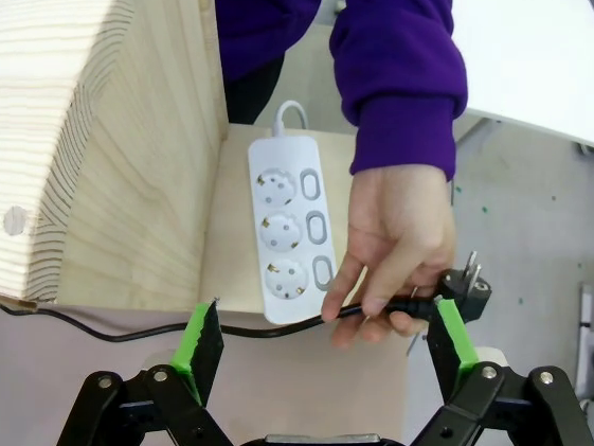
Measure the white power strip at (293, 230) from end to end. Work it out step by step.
True size ~ 17.5 cm
Endpoints: (283, 136), (303, 319)
Size in pixels = sqrt((303 - 283)**2 + (319 - 136)**2) = 184 px
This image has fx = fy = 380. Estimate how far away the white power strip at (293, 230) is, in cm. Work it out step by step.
Distance from the camera = focal length * true size / size in pixels = 380 * 17.5 / 184 = 36.1 cm
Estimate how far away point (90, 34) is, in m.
0.097
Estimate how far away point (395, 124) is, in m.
0.259
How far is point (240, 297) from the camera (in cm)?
35.8
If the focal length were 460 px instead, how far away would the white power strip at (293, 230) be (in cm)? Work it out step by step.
Distance from the camera = focal length * true size / size in pixels = 460 * 17.5 / 184 = 43.8 cm
